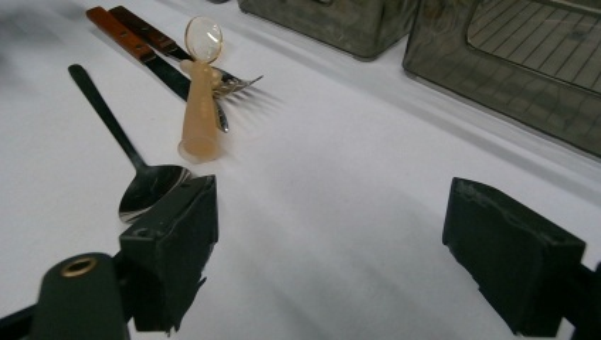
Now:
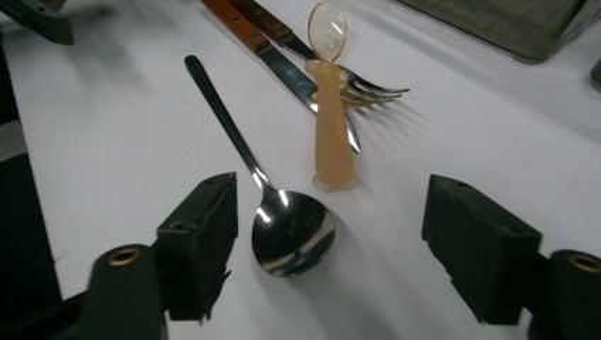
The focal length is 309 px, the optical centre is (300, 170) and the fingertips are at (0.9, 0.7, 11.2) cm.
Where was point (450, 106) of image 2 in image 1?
[304, 93]
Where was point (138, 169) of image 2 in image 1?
[8, 163]
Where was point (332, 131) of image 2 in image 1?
[197, 110]
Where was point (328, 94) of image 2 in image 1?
[198, 84]
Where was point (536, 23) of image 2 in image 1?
[362, 31]
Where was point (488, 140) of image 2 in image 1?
[331, 115]
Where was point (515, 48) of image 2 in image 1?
[353, 50]
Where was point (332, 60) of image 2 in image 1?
[207, 62]
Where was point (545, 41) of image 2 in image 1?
[371, 44]
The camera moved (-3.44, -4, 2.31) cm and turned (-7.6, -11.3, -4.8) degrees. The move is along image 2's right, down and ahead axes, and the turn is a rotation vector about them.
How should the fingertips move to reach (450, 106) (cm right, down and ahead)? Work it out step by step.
In image 1: (304, 93)
Lens distortion: small
Without the rotation = (304, 93) rotated by (7.6, 11.3, 4.8) degrees = (376, 48)
Disparity in x = 376 − 450 = -74 px
Pixels from centre = 376 − 300 = 76 px
Depth = (focal length × move right − pixels from centre × move ahead) ÷ disparity = (309 × (-3.44) − 76 × 2.31) ÷ (-74) = (-1062.96 − 175.56) ÷ (-74) = -1238.52 ÷ (-74) = 16.7 cm
Right of the camera = (x − centre x) × depth ÷ focal length = (450 − 300) × 16.7 ÷ 309 = 8.1 cm
Down from the camera = (y − centre y) × depth ÷ focal length = (106 − 170) × 16.7 ÷ 309 = -3.5 cm
Offset = (right, down, depth) − fingertips = (8.1, -3.5, 16.7) − (0.9, 0.7, 11.2) = (7.2, -4.2, 5.5) cm
If I closed now, would that point be between the fingertips? no
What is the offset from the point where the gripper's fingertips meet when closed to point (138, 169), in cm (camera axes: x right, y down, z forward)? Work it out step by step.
In image 1: (8, 163)
Lens distortion: small
Without the rotation = (8, 163) rotated by (7.6, 11.3, 4.8) degrees = (106, 106)
Disparity in y = 106 − 169 = -63 px
Pixels from centre = 106 − 170 = -64 px
Depth = (focal length × move down − pixels from centre × move ahead) ÷ disparity = (309 × (-4) − (-64) × 2.31) ÷ (-63) = (-1236 − (-147.84)) ÷ (-63) = -1088.16 ÷ (-63) = 17.3 cm
Right of the camera = (x − centre x) × depth ÷ focal length = (138 − 300) × 17.3 ÷ 309 = -9.1 cm
Down from the camera = (y − centre y) × depth ÷ focal length = (169 − 170) × 17.3 ÷ 309 = -0.1 cm
Offset = (right, down, depth) − fingertips = (-9.1, -0.1, 17.3) − (0.9, 0.7, 11.2) = (-10.0, -0.8, 6.1) cm
If I closed now, would that point be between the fingertips? no
